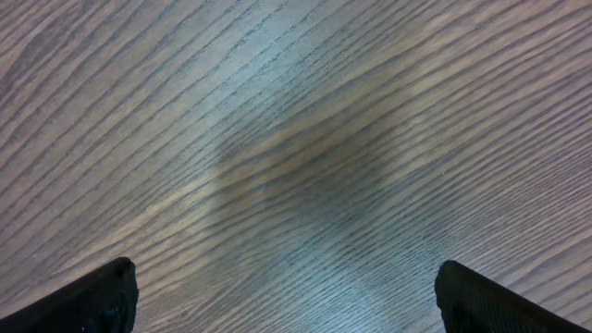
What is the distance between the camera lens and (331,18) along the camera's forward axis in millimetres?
165

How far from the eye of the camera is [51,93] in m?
0.179

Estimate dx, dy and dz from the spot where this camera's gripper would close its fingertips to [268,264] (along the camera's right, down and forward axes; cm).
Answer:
(-1.6, 3.0, 10.2)

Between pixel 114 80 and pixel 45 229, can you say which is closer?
pixel 114 80

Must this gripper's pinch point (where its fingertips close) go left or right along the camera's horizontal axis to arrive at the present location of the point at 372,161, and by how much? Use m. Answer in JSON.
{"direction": "right", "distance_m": 0.048}

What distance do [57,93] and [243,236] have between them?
0.142m

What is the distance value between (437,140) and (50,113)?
0.234 metres

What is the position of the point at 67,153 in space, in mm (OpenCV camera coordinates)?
(-142, -8, 186)

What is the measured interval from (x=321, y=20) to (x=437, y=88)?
0.251 ft

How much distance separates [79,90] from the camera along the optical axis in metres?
0.178

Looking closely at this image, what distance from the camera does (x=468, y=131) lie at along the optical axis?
0.176m

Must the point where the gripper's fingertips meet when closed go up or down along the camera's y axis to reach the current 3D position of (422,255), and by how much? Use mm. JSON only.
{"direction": "down", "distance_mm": 24}

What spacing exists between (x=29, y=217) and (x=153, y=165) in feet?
0.310

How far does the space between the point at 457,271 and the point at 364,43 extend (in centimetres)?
12.8

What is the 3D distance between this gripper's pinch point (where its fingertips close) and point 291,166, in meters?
0.095

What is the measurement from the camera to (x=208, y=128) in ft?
0.591

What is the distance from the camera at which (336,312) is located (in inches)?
8.02

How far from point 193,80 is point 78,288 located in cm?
12.9

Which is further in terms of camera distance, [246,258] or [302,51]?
[246,258]

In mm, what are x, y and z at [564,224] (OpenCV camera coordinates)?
(170, 37, 186)

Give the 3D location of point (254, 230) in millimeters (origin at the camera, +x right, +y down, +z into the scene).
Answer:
(-25, 42, 193)

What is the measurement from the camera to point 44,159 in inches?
7.37

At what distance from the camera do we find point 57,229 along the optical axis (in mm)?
197

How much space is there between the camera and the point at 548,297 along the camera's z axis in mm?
197
